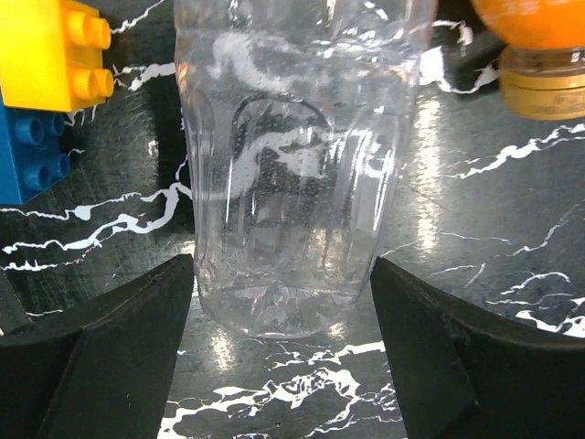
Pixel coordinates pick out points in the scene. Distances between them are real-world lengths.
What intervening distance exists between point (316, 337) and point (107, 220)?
0.121m

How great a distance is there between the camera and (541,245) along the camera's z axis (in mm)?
189

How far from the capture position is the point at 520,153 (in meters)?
0.167

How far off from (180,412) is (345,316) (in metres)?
0.112

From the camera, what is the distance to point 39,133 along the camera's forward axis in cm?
12.1

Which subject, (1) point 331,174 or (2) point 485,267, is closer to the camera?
(1) point 331,174

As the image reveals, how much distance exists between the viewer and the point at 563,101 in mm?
121

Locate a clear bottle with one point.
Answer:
(292, 155)

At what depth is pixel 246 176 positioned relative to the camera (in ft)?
0.464

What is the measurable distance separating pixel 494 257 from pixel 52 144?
0.212 m

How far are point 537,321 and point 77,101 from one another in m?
0.256

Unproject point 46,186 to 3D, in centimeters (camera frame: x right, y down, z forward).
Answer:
(-8.5, -1.3, 12.6)

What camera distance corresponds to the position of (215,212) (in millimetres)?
145

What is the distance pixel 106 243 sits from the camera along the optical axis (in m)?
0.162

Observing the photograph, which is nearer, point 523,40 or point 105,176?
point 523,40

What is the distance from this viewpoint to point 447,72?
14.9 centimetres

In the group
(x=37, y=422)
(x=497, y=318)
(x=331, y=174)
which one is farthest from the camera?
(x=331, y=174)

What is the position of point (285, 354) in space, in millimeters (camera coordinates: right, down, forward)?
(0, 73, 199)
